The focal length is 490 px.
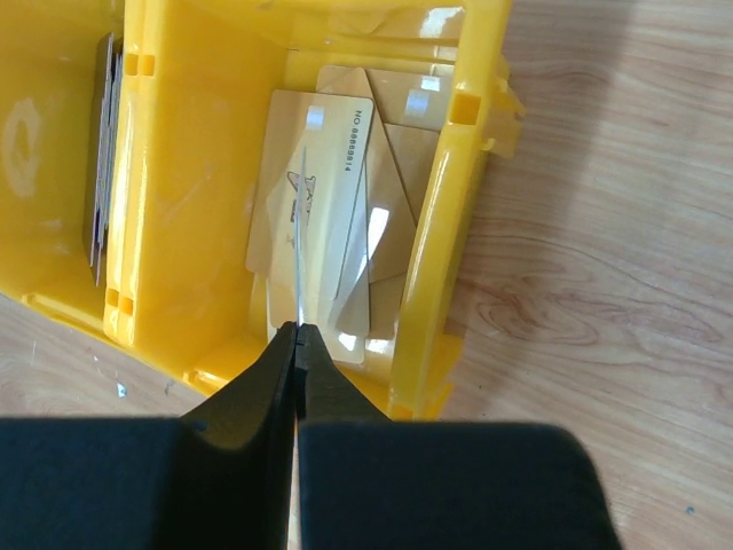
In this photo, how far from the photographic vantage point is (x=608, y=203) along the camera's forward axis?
18.7 centimetres

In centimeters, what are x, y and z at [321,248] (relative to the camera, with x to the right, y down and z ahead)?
(-2.0, -1.2, 21.4)

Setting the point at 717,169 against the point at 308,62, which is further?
the point at 308,62

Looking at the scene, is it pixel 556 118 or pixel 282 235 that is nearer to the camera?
pixel 556 118

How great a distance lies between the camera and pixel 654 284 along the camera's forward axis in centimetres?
18.7

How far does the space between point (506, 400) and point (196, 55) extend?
7.22 inches

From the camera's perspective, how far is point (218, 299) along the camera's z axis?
0.22 m

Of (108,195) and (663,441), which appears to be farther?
(108,195)

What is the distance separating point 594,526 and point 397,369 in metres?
0.12

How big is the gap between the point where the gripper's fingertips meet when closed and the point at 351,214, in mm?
75

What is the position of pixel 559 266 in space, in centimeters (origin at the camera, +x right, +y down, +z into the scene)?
(7.4, -0.3, 19.7)

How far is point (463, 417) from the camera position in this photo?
22.2 centimetres

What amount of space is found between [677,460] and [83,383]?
1.106ft

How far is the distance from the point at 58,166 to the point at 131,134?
0.12 meters

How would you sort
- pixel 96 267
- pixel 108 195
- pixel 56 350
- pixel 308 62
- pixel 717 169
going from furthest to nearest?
pixel 56 350 → pixel 96 267 → pixel 108 195 → pixel 308 62 → pixel 717 169

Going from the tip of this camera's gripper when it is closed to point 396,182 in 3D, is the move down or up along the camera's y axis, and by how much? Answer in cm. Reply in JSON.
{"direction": "up", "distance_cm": 5.6}

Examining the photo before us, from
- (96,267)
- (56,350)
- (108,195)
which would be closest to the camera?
(108,195)

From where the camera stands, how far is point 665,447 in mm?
194

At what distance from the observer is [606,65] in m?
0.18

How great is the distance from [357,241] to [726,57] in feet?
0.45

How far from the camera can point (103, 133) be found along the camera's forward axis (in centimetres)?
23.4

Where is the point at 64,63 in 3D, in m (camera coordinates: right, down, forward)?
(-0.159, -0.112, 0.244)

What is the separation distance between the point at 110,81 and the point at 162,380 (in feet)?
0.56

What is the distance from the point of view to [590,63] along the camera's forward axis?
182mm

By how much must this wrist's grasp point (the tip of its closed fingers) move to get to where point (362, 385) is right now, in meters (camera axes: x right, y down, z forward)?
(0.018, 0.028, 0.063)

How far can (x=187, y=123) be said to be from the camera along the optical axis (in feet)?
0.58

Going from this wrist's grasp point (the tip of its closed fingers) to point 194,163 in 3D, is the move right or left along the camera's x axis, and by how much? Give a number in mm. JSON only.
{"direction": "left", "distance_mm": 48}
